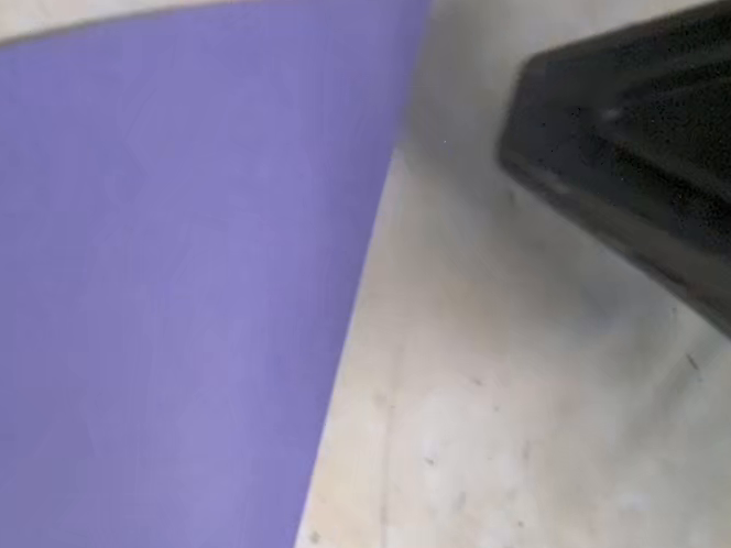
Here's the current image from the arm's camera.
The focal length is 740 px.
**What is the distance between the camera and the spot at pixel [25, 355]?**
The camera is 3.4 inches from the spot at pixel [25, 355].

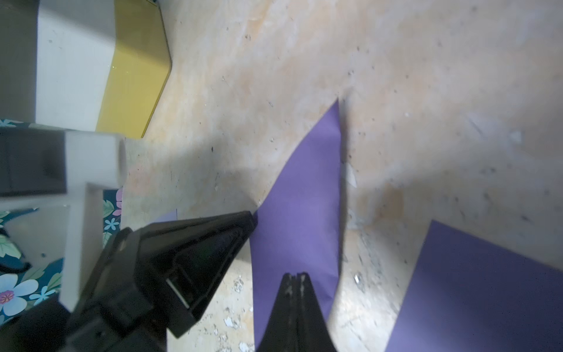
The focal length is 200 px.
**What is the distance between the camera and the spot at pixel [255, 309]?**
The camera is 6.9 inches from the spot at pixel [255, 309].

